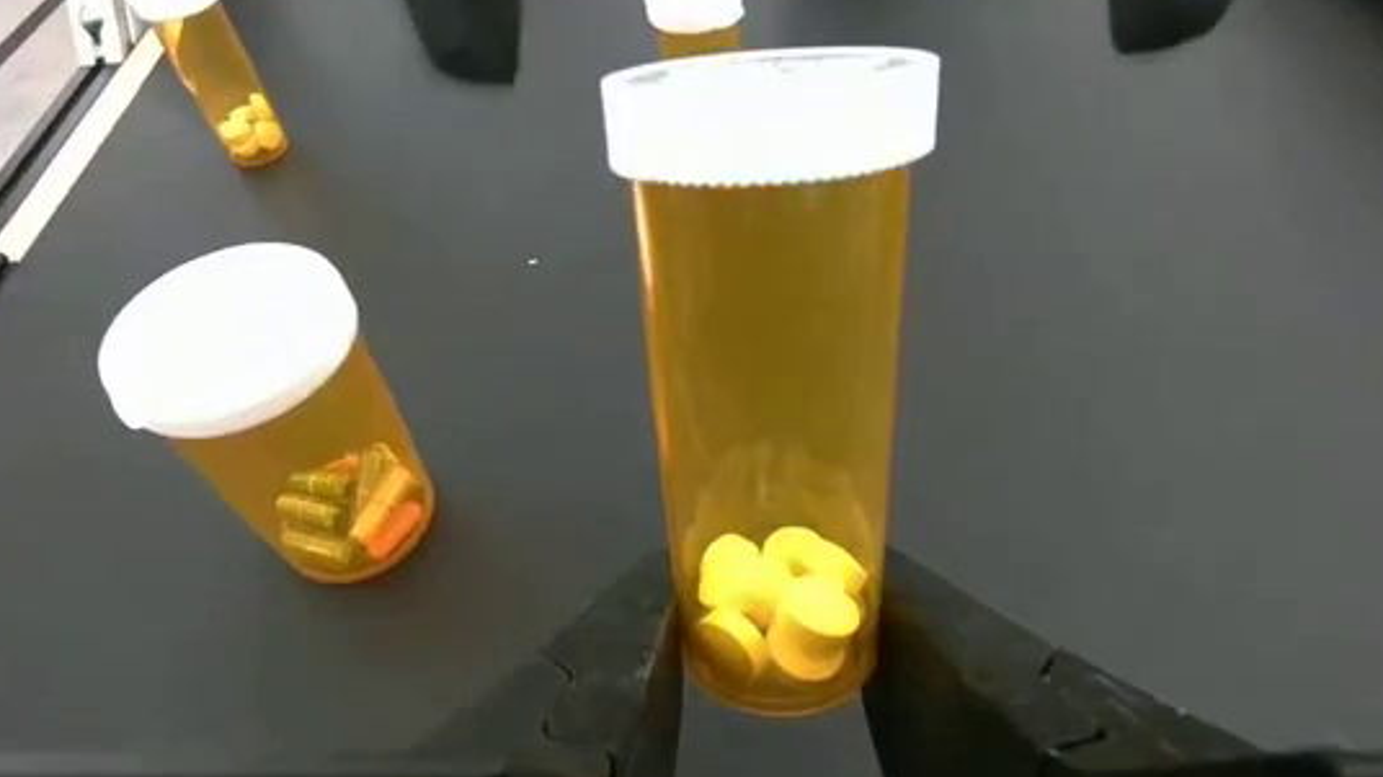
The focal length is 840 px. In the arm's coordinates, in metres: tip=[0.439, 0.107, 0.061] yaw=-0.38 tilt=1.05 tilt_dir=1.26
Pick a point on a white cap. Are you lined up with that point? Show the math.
White cap: pixel (228, 339)
Going straight down, the gripper lands at: (762, 573)
Offset right in the picture ≈ -0.095 m
Offset up in the picture ≈ 0.056 m
Picture right, in the arm's axes = (cos(yaw), sin(yaw)) = (cos(-0.38), sin(-0.38)) = (0.929, -0.371)
Picture up, in the arm's axes = (-sin(yaw), cos(yaw)) = (0.371, 0.929)
Move = offset right × picture right + offset up × picture up = -0.095 × (0.929, -0.371) + 0.056 × (0.371, 0.929) = (-0.067, 0.087) m
Goal = tip + move = (0.439, 0.107) + (-0.067, 0.087) = (0.372, 0.194) m
Distance to move = √((-0.067)² + 0.087²) = 0.110 m
Lined up (within 0.02 m)? 0.110 ≥ 0.02, so no
